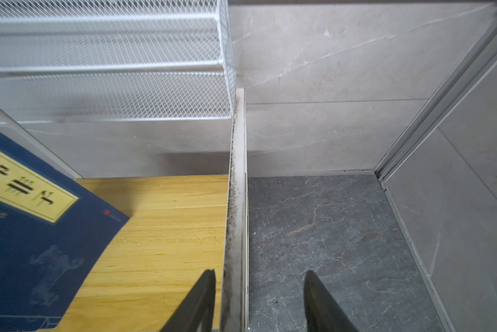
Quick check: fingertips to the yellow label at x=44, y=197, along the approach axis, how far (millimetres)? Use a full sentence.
The approach-axis offset between the TCP and the yellow label at x=44, y=197 is 93 millimetres.
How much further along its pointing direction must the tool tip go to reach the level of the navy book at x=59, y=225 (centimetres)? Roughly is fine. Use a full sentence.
Along the tool axis, the navy book at x=59, y=225 sits beyond the tool tip by 9 centimetres.
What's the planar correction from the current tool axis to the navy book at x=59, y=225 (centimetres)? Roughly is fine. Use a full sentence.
The gripper should go 22 centimetres to the left and 5 centimetres down.
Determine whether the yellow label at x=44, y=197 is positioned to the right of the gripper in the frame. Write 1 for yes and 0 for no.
0
